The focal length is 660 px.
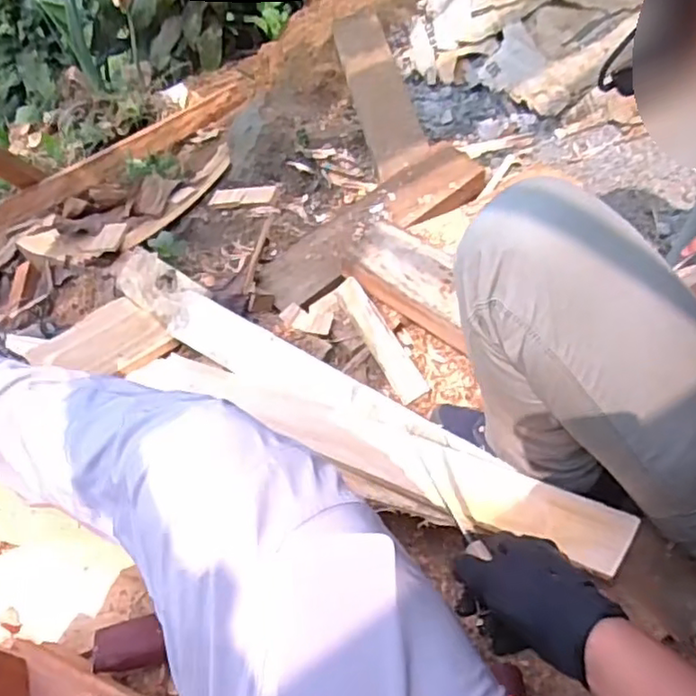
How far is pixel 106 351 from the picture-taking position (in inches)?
43.11

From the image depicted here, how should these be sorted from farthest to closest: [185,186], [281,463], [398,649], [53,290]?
1. [185,186]
2. [53,290]
3. [281,463]
4. [398,649]

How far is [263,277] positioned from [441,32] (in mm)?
858

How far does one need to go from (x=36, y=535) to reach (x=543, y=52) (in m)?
1.342

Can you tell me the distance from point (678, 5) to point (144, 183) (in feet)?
3.959

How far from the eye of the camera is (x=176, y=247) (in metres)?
1.350

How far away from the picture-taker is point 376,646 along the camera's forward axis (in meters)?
0.413

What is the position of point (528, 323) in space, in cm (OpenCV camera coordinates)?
(14.9, -2.0, 54.3)

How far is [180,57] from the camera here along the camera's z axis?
231.9 cm

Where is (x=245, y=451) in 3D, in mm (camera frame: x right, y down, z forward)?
(-77, 79, 495)

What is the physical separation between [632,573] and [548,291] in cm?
39.5

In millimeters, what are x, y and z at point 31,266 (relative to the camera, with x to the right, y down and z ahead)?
(-696, -178, 1448)

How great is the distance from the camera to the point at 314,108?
1598 millimetres

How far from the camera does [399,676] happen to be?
40.5cm

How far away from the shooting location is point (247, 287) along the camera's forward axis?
1.129m

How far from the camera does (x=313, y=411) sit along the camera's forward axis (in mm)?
934

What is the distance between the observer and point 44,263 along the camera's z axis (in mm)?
1420

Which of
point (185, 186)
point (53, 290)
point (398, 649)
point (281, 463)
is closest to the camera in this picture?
point (398, 649)

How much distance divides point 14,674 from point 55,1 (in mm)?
1752

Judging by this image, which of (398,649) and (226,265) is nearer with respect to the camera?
(398,649)

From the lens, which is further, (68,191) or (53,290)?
(68,191)

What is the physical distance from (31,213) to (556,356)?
138.3 cm

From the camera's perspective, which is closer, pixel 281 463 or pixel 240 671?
pixel 240 671
